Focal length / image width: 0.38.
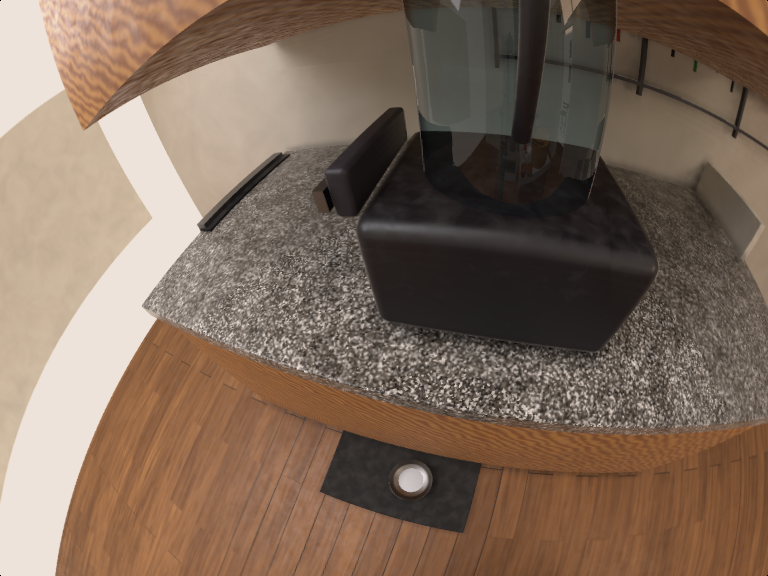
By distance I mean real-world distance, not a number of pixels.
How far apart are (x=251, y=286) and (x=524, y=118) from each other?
2.428ft

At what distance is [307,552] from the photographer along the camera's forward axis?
0.923 metres

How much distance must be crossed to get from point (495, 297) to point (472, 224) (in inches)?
4.95

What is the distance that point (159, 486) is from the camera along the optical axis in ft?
3.700

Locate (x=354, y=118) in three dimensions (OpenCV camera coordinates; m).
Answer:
(-0.141, -0.810, 1.213)

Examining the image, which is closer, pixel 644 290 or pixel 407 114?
pixel 644 290

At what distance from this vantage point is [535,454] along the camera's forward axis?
2.489 ft

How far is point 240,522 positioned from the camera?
1023 millimetres

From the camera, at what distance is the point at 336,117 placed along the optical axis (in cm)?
123.0

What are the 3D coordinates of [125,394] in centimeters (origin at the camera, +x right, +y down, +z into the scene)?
(-214.8, 88.5, 160.1)

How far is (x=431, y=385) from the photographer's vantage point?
0.496 meters

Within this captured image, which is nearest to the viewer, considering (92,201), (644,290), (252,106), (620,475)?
(644,290)

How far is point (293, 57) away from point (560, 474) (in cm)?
233.5

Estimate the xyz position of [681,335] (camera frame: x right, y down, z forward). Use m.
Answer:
(0.711, 0.114, 0.420)

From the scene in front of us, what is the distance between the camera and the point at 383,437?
44.90 inches

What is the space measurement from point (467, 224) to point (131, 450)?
8.182 feet

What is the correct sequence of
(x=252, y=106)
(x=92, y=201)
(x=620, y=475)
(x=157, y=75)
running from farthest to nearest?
(x=92, y=201), (x=252, y=106), (x=620, y=475), (x=157, y=75)

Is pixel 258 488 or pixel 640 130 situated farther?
pixel 258 488

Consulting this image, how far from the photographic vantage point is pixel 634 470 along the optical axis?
2.708ft

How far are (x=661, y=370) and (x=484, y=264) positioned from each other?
496 millimetres

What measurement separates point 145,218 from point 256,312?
16.189 ft

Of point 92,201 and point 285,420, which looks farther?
point 92,201

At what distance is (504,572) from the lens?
741 millimetres
